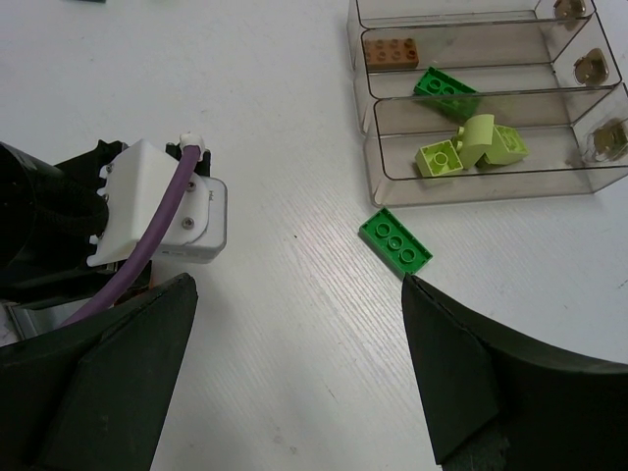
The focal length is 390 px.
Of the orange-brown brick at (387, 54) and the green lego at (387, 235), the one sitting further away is the orange-brown brick.
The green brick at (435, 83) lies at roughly 40.2 centimetres from the camera.
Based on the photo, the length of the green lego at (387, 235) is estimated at 6.5 centimetres.
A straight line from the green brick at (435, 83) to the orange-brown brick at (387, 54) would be 6.0 centimetres long.
